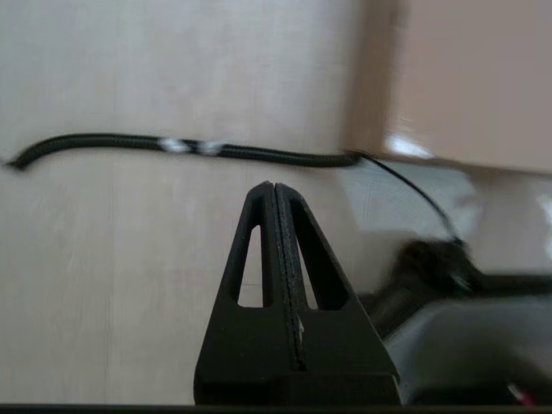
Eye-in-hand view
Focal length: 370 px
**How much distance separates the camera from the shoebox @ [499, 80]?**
Approximately 0.474 meters

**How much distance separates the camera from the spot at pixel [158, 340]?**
Approximately 0.619 meters

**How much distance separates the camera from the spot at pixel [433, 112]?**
Approximately 0.460 meters

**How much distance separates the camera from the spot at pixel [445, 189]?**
Approximately 0.652 meters

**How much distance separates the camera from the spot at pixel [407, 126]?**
Approximately 0.455 meters

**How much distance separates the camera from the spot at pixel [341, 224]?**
Approximately 0.628 meters

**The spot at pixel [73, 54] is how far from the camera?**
Approximately 0.515 meters

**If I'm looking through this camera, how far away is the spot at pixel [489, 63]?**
Approximately 0.471 meters

